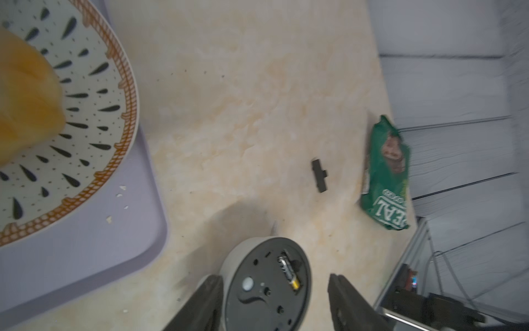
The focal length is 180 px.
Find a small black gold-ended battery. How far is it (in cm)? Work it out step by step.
Position in the image: (283, 260)
Edge pixels: (280, 254), (298, 290)
Size in the image = √((298 − 280)² + (290 − 254)²) = 40 px
Physical size ≈ 4.8 cm
Depth = focal length × physical size ÷ size in the image = 180 × 4.8 ÷ 40 = 21.6 cm
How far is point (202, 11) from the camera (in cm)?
23.5
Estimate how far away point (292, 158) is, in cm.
30.9
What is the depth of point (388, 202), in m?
0.426
